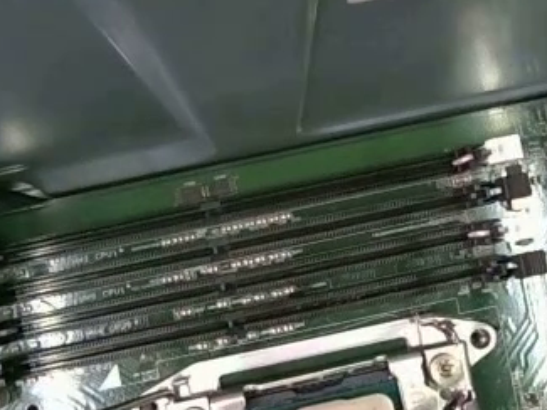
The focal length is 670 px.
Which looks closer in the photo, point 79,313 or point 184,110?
point 184,110

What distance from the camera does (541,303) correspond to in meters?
0.18

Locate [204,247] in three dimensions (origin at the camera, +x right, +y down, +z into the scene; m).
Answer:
(-0.019, 0.012, 0.185)

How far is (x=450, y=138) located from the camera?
0.611 feet

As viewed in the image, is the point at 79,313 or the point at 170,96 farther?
the point at 79,313

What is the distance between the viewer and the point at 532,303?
0.607ft

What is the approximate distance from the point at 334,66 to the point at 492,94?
7.3 cm

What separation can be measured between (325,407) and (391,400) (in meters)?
0.02

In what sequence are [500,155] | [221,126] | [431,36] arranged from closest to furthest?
1. [431,36]
2. [221,126]
3. [500,155]

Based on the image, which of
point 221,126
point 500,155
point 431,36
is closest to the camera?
point 431,36

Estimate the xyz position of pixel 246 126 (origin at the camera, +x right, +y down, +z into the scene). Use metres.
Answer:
(-0.006, -0.018, 0.152)

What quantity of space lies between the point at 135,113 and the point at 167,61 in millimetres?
29

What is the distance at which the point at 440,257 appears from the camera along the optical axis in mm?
184

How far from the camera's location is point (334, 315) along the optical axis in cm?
18.4

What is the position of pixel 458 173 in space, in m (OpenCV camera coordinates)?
(0.051, -0.009, 0.184)

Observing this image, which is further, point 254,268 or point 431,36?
point 254,268

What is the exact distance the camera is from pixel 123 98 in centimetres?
11.1

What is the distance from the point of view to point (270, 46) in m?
0.10

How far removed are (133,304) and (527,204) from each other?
10.9 cm

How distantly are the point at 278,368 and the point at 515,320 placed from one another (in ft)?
0.22

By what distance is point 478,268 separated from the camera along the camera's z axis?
0.18 m

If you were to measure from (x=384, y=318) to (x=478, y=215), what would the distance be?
38 millimetres

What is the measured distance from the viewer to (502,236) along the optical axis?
6.84 inches
